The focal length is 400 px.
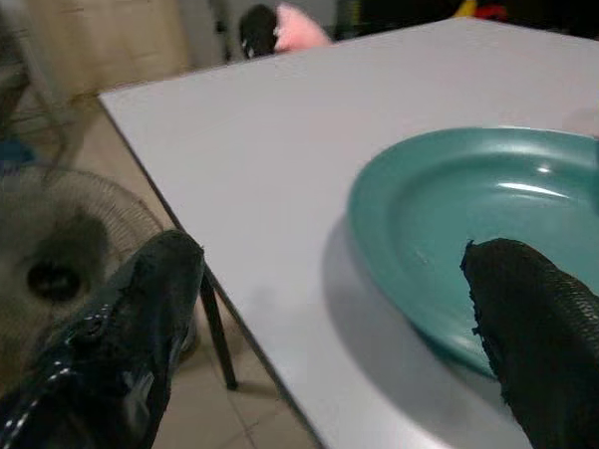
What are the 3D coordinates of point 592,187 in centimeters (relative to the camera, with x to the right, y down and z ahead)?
(17.9, -2.3, 24.2)

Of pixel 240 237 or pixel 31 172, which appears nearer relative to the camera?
pixel 240 237

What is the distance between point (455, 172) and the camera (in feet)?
0.877

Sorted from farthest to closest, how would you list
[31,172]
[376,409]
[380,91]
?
[31,172]
[380,91]
[376,409]

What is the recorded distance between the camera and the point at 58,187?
0.778 m

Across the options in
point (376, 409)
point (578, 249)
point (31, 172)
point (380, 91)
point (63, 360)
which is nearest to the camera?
point (63, 360)

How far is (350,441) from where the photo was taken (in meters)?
0.160

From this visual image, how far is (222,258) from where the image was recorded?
0.823 feet

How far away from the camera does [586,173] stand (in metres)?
0.246

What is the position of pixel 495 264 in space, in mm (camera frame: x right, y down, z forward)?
(43, 9, 86)

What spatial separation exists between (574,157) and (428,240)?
0.115m

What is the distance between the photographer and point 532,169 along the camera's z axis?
10.28 inches

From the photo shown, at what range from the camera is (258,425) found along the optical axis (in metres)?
0.833

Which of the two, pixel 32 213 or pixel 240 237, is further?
pixel 32 213

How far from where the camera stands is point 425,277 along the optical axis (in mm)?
209

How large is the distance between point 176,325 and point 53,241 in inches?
34.07

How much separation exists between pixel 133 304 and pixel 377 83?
45.0 centimetres

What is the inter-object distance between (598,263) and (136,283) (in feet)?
0.757

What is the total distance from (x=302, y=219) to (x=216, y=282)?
0.071 meters

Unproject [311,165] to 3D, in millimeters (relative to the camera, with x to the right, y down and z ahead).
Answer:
(10, -47, 325)

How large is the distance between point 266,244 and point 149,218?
1.966 feet

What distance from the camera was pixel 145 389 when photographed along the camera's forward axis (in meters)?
0.068

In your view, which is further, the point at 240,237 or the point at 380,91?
the point at 380,91
